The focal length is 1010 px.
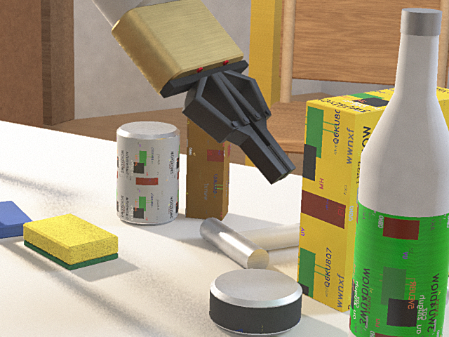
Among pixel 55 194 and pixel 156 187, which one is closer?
pixel 156 187

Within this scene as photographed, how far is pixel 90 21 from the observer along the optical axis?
4.26 metres

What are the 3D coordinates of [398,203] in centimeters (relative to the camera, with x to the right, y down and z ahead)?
(13.2, 2.7, 76.6)

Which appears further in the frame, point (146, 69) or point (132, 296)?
point (132, 296)

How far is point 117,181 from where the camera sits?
3.902ft

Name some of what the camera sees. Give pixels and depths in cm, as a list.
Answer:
- bottle (405, 199): 76.4 cm

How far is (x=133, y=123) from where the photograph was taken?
1205mm

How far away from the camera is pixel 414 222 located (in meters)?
0.77

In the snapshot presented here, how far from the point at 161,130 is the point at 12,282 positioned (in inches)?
10.47

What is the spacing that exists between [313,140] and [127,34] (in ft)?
1.00

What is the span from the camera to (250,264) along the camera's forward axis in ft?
3.42

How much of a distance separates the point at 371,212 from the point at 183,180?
61.1 centimetres

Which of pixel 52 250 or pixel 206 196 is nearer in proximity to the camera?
pixel 52 250

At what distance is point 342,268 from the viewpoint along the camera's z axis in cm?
95.1

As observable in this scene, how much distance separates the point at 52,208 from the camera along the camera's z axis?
4.049 ft

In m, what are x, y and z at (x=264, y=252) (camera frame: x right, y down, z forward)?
(0.042, 0.087, 1.049)

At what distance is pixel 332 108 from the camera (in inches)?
36.57

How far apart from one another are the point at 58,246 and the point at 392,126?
0.43 m
